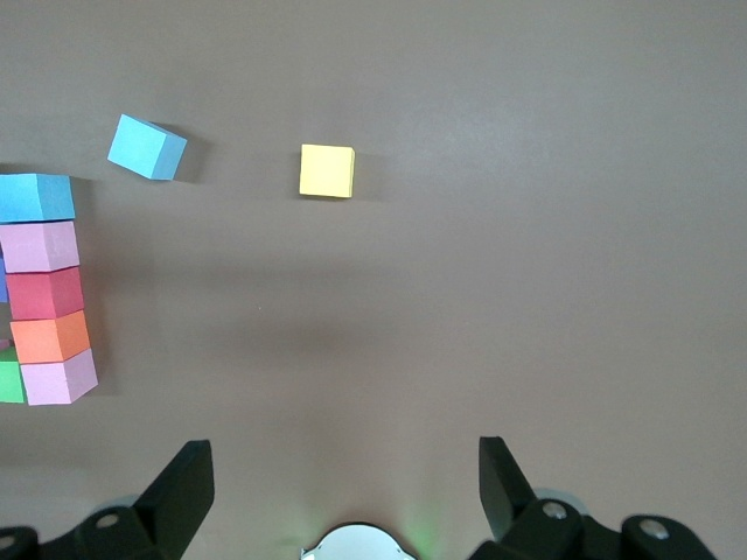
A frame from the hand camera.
If a scanner swept across the photo starting from its right edge, which would it reach first, the purple block at (35,247) or the blue block at (148,151)? Answer in JSON. Answer: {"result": "the blue block"}
If the purple block at (35,247) were moved slightly leftward in the frame, would it get farther from the blue block at (148,151) in the image? Answer in JSON. Answer: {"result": "yes"}
Putting the pink block at (63,382) and the yellow block at (325,163) in a lunchbox without changing their sideways order in the image, on which side does the yellow block at (325,163) end up: left or right? Answer in JSON. Answer: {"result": "right"}
